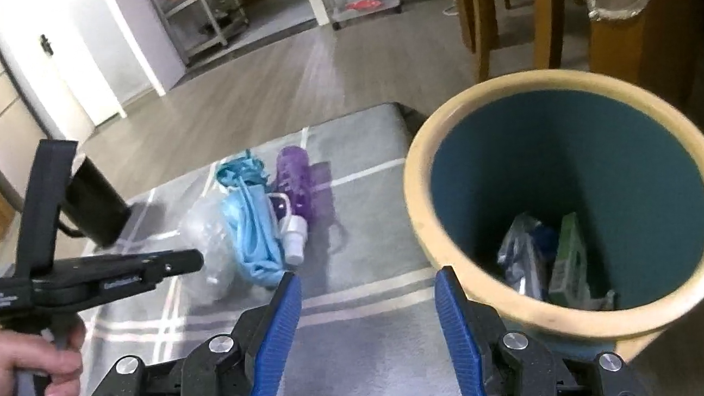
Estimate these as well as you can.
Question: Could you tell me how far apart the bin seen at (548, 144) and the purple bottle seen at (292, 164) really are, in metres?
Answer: 0.265 metres

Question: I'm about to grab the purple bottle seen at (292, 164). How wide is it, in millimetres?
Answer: 30 millimetres

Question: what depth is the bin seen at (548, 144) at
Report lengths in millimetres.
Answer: 320 millimetres

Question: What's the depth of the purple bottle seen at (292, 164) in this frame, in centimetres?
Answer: 29.8 centimetres

